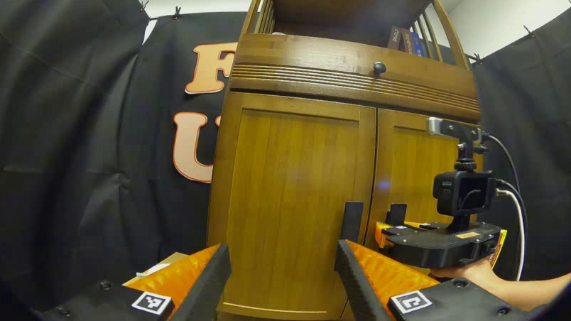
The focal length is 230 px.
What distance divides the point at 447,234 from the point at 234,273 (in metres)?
0.369

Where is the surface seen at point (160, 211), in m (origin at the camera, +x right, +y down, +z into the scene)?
(-0.563, 0.277, 0.901)

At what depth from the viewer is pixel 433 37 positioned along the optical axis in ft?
1.681

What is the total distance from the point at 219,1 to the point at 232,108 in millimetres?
1154

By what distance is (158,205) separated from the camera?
0.901m

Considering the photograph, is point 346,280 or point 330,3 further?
point 330,3

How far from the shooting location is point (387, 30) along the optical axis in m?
0.708

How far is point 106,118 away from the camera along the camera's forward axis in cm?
72.3

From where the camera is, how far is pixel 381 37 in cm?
73.5

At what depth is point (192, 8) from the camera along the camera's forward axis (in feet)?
3.178

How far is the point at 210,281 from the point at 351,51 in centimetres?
47.4

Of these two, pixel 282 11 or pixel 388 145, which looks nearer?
pixel 388 145

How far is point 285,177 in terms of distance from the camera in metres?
0.387

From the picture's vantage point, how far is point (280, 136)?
38.9cm

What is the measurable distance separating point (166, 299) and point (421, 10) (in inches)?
38.64

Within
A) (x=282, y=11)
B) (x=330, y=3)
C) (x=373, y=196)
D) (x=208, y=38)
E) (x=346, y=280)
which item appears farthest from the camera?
(x=208, y=38)

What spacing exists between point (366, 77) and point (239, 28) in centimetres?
81.0

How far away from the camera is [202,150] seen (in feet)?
2.800

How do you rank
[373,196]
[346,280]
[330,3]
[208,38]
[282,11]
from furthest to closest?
1. [208,38]
2. [282,11]
3. [330,3]
4. [373,196]
5. [346,280]

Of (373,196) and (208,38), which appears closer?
(373,196)

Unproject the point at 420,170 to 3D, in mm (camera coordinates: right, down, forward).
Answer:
(255, 27, 375)

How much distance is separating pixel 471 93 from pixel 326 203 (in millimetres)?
452

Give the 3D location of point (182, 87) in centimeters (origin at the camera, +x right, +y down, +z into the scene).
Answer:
(-45.5, -35.5, 87.3)
